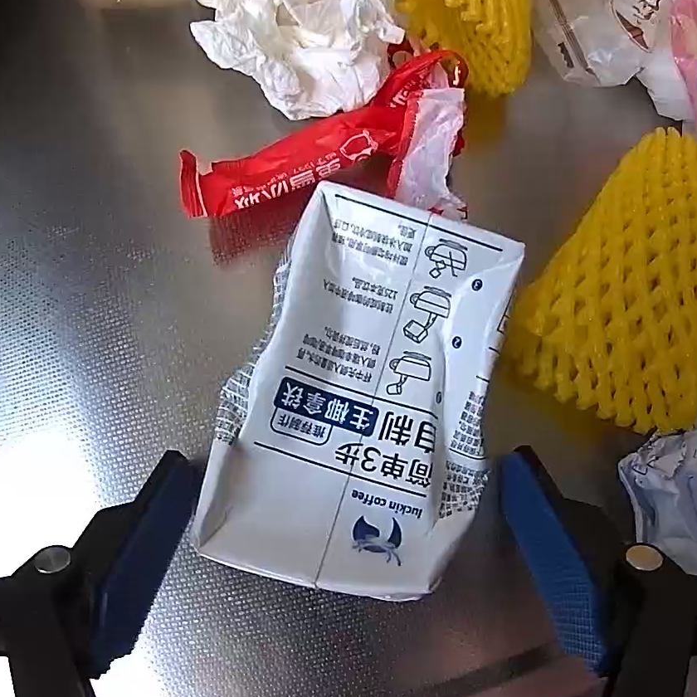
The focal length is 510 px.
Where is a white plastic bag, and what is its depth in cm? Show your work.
Pixel: (347, 470)
Edge pixels: (246, 364), (481, 430)
Apparent size = sqrt((481 - 246)**2 + (430 - 364)**2) = 244 px
Real size ~ 5.2 cm
Depth = focal length * real size / apparent size = 510 * 5.2 / 244 = 10.9 cm
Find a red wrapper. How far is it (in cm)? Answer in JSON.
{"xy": [329, 144], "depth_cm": 12.9}
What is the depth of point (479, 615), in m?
0.111
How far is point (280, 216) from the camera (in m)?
0.143
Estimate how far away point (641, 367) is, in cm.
10.4
